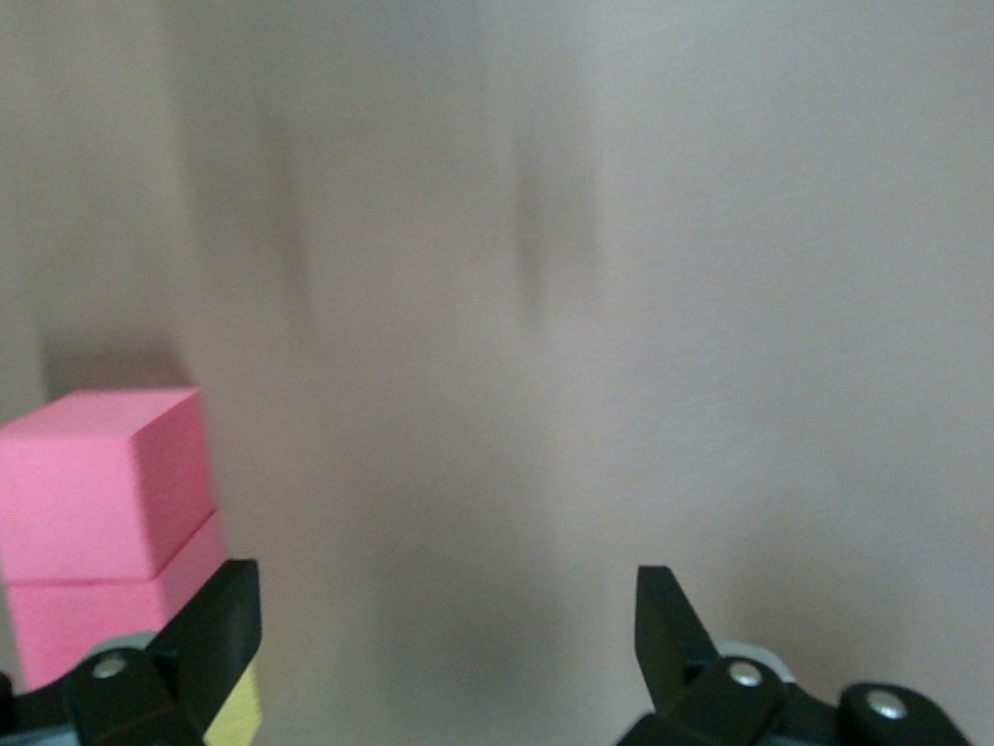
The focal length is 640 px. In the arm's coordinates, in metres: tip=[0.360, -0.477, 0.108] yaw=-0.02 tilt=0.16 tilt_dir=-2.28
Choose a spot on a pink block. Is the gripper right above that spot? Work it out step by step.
Pink block: at (96, 490)
Where the gripper would land: (493, 442)
Offset right in the picture ≈ -0.143 m
Offset up in the picture ≈ -0.001 m
Picture right, in the arm's axes = (cos(yaw), sin(yaw)) = (cos(-0.02), sin(-0.02)) = (1.000, -0.020)
Picture up, in the arm's axes = (-sin(yaw), cos(yaw)) = (0.020, 1.000)
Move = offset right * picture right + offset up * picture up = -0.143 * (1.000, -0.020) + (-0.001) * (0.020, 1.000) = (-0.143, 0.002) m
New position = tip + move = (0.360, -0.477) + (-0.143, 0.002) = (0.217, -0.475) m
Distance to move = sqrt((-0.143)^2 + 0.002^2) = 0.143 m
Lined up (within 0.02 m)? 0.143 >= 0.02, so no
